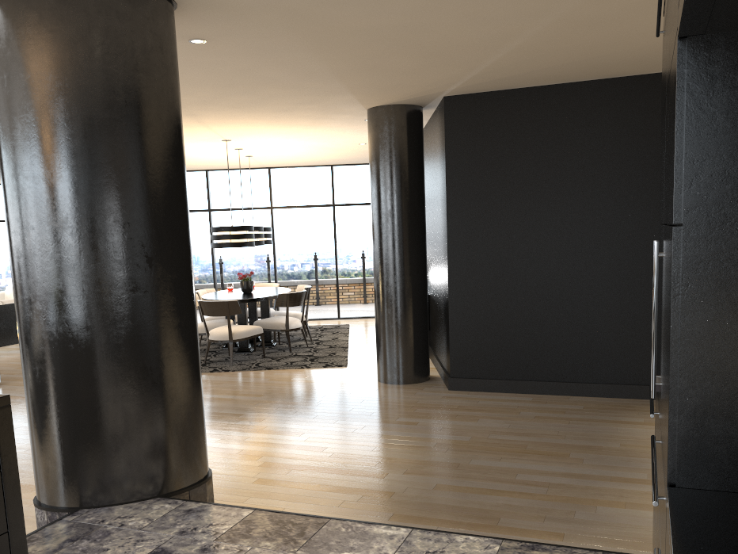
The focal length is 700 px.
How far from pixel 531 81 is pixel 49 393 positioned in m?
4.51

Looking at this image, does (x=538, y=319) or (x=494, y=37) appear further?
(x=538, y=319)

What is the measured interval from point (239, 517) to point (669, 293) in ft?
8.12

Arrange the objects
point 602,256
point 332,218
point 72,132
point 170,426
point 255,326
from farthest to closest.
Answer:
point 332,218
point 255,326
point 602,256
point 170,426
point 72,132

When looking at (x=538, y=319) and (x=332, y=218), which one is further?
(x=332, y=218)

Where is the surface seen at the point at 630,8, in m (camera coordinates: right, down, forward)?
(1.49, -1.52, 4.11)

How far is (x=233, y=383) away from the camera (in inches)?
292

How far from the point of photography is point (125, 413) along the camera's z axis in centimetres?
346

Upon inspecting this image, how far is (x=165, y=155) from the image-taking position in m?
3.58

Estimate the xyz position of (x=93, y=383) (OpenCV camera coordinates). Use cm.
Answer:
(-136, 52, 341)

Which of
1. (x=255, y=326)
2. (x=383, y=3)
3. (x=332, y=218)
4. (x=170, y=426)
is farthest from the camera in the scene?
(x=332, y=218)

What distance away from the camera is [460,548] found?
2.82 metres

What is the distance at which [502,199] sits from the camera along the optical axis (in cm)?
639

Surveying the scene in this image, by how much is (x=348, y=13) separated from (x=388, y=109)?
9.43 feet

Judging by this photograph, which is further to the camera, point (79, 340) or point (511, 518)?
point (511, 518)

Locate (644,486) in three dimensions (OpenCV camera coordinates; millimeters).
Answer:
(1620, 1225, 4011)

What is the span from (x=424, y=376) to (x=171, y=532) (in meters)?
4.25

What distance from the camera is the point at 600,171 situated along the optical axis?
19.9 ft

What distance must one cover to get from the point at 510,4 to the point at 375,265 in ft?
11.5

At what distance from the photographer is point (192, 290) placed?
3761 mm

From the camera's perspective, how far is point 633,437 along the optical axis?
4949 millimetres

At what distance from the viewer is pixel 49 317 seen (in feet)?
11.1

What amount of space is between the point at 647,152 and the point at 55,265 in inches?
185
